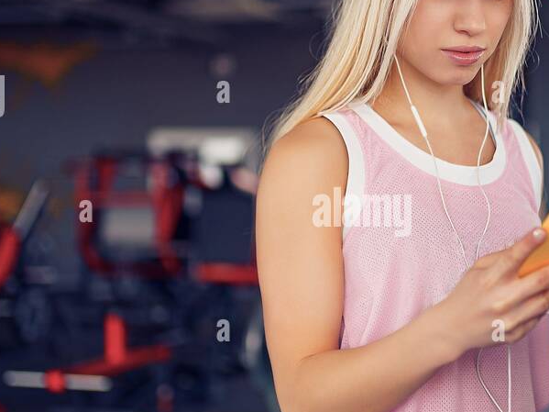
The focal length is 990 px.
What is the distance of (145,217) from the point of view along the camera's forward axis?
20.9 feet

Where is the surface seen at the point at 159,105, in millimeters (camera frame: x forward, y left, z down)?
(14921, 1671, -1476)

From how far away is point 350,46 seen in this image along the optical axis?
90 centimetres

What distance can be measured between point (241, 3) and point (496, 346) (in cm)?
1147

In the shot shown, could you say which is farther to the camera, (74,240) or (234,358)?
(74,240)

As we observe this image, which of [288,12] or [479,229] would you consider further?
[288,12]

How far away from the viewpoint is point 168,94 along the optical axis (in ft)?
48.9

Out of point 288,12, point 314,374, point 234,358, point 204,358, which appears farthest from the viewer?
point 288,12

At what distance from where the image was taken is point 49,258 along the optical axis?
1141cm

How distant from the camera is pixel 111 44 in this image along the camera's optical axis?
14900 mm

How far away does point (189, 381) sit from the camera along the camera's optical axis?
5596 millimetres

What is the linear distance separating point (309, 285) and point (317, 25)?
13.1 meters

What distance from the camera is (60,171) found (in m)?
14.9

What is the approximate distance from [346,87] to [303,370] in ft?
0.87

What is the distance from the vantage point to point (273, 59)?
14.6 m

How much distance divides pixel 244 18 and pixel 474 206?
13.2 m

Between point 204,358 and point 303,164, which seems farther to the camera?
point 204,358

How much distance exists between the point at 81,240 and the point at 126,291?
40 cm

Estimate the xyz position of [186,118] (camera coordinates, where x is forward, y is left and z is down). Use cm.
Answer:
(1479, 127, -127)

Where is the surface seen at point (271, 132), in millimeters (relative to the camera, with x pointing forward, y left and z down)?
(1057, 2, -77)

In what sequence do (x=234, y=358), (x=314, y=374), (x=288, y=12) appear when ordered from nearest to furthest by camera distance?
(x=314, y=374)
(x=234, y=358)
(x=288, y=12)

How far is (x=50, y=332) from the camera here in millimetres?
7262

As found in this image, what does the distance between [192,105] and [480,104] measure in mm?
13888
